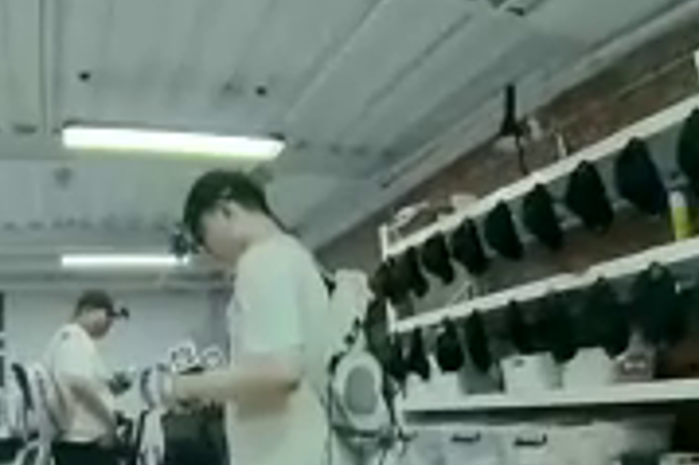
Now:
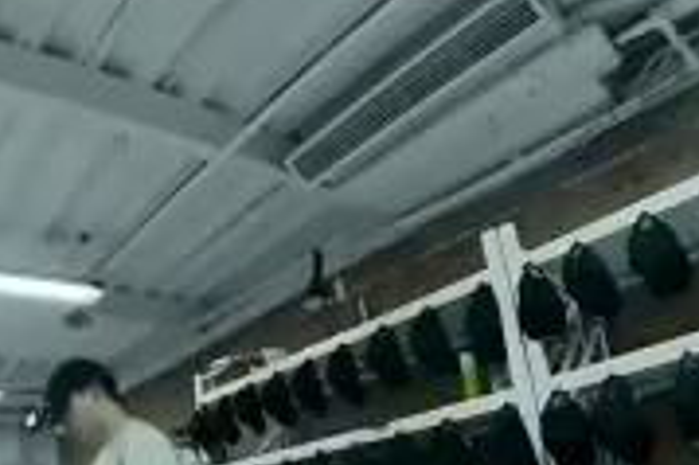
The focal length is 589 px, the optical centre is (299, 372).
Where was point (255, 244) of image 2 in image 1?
[445, 83]
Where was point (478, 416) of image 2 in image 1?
[689, 259]
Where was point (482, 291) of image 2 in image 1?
[696, 117]
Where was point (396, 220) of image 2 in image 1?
[597, 49]
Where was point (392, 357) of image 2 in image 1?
[594, 196]
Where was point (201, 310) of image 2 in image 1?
[389, 160]
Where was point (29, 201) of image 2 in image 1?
[205, 55]
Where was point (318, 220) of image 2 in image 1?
[513, 53]
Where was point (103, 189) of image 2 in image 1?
[278, 35]
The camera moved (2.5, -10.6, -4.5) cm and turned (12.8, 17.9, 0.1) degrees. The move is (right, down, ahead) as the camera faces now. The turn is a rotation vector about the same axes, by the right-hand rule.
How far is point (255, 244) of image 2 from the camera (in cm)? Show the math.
Same point in image 1: (445, 83)
Lens distortion: too large to triangulate
Depth ≈ 399.9 cm
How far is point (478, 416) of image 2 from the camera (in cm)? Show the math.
Same point in image 1: (689, 259)
Lens distortion: too large to triangulate
Depth ≈ 203.7 cm
